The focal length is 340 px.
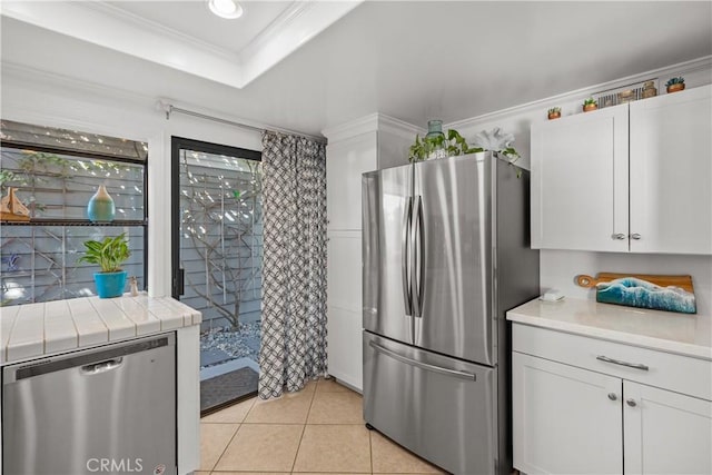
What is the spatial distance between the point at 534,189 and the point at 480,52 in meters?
0.90

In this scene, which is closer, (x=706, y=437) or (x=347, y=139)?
(x=706, y=437)

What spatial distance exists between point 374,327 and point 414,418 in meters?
0.60

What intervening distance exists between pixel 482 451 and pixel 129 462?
1.81 m

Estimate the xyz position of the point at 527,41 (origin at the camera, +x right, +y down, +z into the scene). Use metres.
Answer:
(0.84, -0.95, 1.64)

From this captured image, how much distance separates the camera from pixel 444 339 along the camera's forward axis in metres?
1.95

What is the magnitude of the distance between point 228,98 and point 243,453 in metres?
2.35

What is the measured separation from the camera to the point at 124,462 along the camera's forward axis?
1664 mm

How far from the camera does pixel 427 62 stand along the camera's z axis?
6.09 ft

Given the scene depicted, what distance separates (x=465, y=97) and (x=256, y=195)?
1.88 m

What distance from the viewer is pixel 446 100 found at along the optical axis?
7.82 ft

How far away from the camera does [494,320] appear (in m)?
1.80

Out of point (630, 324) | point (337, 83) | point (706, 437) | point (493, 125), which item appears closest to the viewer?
point (706, 437)

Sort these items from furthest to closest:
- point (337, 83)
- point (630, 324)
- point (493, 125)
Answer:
point (493, 125) → point (337, 83) → point (630, 324)

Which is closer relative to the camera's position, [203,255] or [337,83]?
[337,83]

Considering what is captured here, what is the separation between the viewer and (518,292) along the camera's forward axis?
2057 millimetres

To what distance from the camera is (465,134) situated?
283 centimetres

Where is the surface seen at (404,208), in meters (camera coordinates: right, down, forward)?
(0.31, -0.18, 2.14)

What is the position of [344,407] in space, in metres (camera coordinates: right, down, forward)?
(-0.09, 1.37, 2.72)

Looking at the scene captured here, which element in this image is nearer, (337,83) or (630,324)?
(630,324)

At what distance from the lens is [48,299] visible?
7.21 feet

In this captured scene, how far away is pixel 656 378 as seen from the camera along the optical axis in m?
1.46

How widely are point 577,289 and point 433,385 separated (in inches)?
46.3
